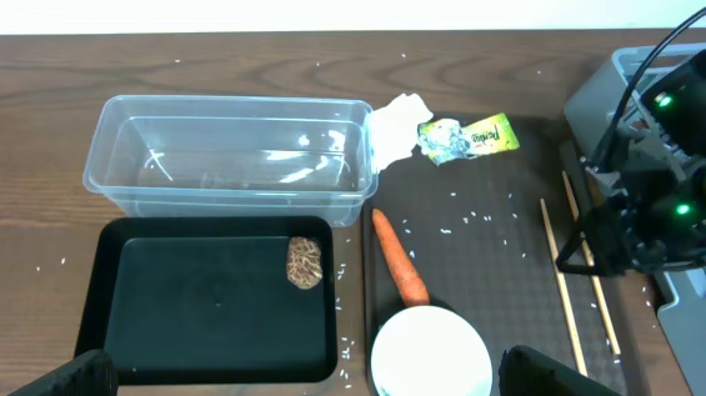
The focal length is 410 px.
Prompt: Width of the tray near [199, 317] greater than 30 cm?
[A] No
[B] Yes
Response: A

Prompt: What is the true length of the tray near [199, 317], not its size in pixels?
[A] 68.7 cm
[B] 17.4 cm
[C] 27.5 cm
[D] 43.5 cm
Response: C

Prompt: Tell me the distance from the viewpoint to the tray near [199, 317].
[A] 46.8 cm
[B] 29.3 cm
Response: A

